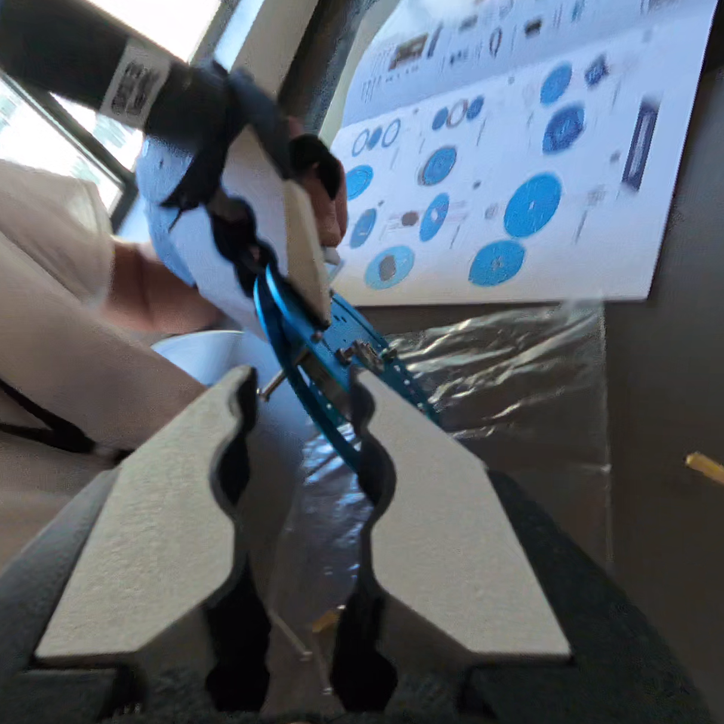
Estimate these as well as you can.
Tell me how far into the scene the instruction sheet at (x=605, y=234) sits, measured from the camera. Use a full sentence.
The camera's distance to the instruction sheet at (x=605, y=234) comes out to 30.0 centimetres.
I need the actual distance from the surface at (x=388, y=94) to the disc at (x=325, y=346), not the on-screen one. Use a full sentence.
The vector from the surface at (x=388, y=94) to the disc at (x=325, y=346) has a length of 37.4 centimetres.
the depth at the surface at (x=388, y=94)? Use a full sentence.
The range from the camera to the surface at (x=388, y=94) is 48.3 centimetres.
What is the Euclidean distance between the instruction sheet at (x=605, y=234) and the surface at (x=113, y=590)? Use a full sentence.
The 3D distance between the instruction sheet at (x=605, y=234) and the surface at (x=113, y=590) comes to 30.9 centimetres.
